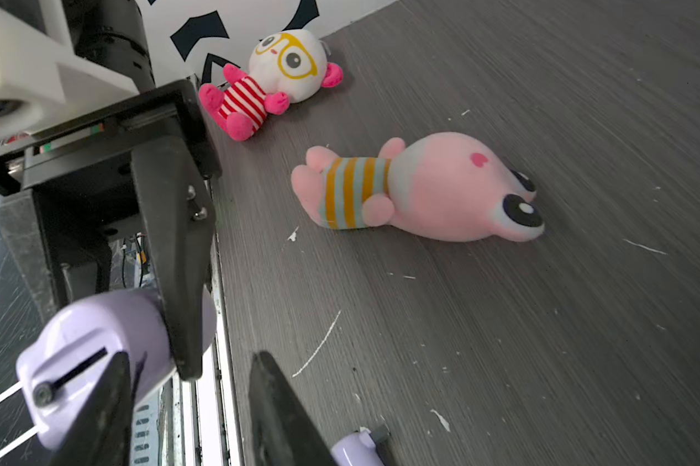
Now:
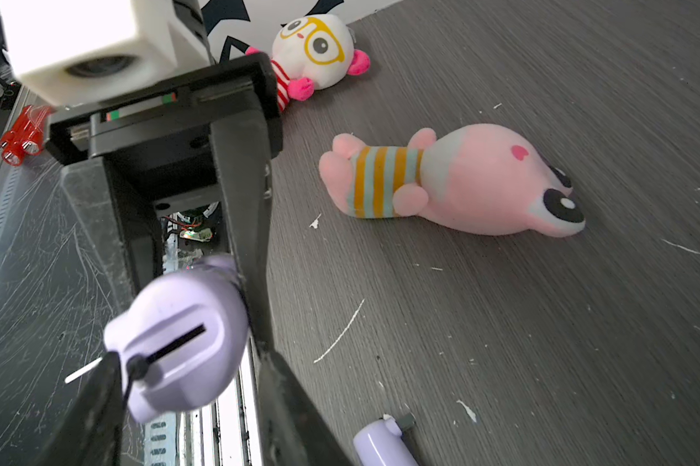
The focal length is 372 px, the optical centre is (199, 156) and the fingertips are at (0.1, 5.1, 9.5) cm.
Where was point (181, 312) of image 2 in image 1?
[83, 336]
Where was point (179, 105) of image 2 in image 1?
[106, 135]
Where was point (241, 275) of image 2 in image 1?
[161, 297]
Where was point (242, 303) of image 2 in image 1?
[162, 324]
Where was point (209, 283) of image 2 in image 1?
[115, 307]
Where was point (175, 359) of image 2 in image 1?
[79, 383]
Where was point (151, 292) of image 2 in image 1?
[59, 318]
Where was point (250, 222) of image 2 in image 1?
[169, 244]
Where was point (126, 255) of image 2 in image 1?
[54, 283]
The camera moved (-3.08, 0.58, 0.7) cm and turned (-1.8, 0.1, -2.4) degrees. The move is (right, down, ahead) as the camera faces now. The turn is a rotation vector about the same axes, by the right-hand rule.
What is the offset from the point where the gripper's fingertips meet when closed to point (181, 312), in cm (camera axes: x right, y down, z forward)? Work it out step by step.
In image 1: (83, 336)
Lens distortion: small
Without the rotation = (83, 336) rotated by (1.8, -0.1, 2.4) degrees = (77, 317)
Parallax in x = 77 − 181 = -104 px
Pixels from centre = 77 − 199 = -122 px
Depth = (focal length × move right − pixels from centre × move ahead) / parallax = (372 × (-3.08) − (-122) × 0.7) / (-104) = (-1145.76 − (-85.4)) / (-104) = -1060.36 / (-104) = 10.2 cm
Right of the camera ≈ -0.5 cm
Down from the camera ≈ 4.0 cm
From the fingertips = (right, down, depth) − fingertips = (-0.5, 4.0, 10.2) − (0.1, 5.1, 9.5) = (-0.6, -1.1, 0.7) cm
Would the fingertips close on that exact spot? maybe
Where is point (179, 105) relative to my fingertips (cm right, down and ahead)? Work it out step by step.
In image 1: (106, 135)
Lens distortion: small
Without the rotation = (106, 135) rotated by (1.8, -0.1, 2.4) degrees = (106, 119)
Parallax in x = 106 − 179 = -73 px
Pixels from centre = 106 − 199 = -93 px
Depth = (focal length × move right − pixels from centre × move ahead) / parallax = (372 × (-3.08) − (-93) × 0.7) / (-73) = (-1145.76 − (-65.1)) / (-73) = -1080.66 / (-73) = 14.8 cm
Right of the camera = (x − centre x) × depth / focal length = (179 − 199) × 14.8 / 372 = -0.8 cm
Down from the camera = (y − centre y) × depth / focal length = (105 − 156) × 14.8 / 372 = -2.0 cm
From the fingertips = (right, down, depth) − fingertips = (-0.8, -2.0, 14.8) − (0.1, 5.1, 9.5) = (-0.9, -7.1, 5.3) cm
Would the fingertips close on that exact spot? no
